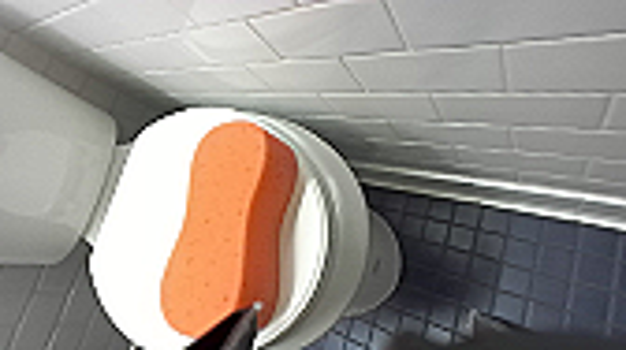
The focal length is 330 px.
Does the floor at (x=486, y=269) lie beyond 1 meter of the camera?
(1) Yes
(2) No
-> (2)
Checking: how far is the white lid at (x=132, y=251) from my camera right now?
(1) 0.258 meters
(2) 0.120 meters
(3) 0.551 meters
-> (3)
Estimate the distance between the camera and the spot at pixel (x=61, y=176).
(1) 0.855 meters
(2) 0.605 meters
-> (2)
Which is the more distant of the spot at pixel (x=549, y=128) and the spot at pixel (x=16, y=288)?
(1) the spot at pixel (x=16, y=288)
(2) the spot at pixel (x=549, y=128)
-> (1)
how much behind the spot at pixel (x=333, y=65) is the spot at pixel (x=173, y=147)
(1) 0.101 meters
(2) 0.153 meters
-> (2)
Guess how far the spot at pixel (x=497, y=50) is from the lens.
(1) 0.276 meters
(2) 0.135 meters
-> (1)
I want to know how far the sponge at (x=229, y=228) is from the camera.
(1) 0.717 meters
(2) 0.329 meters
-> (2)
